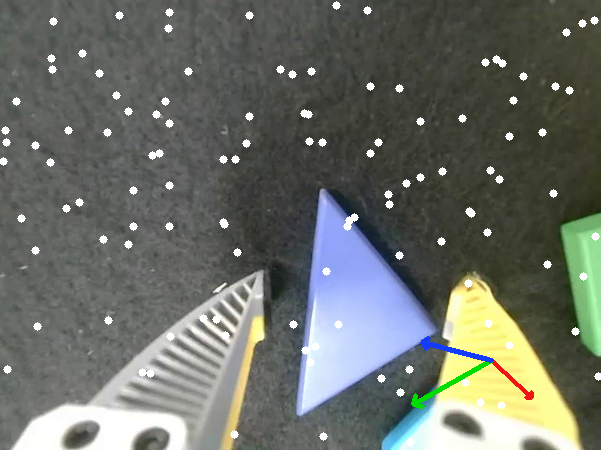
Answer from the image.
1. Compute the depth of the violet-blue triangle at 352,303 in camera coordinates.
0.115 m
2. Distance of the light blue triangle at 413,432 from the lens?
0.123 m
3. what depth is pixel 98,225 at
0.119 m
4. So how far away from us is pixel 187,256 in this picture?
0.121 m
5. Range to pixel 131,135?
0.111 m
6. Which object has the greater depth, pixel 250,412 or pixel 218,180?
pixel 250,412
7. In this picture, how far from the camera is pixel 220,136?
0.109 m
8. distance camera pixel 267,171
0.111 m
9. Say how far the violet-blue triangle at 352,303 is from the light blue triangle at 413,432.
0.044 m
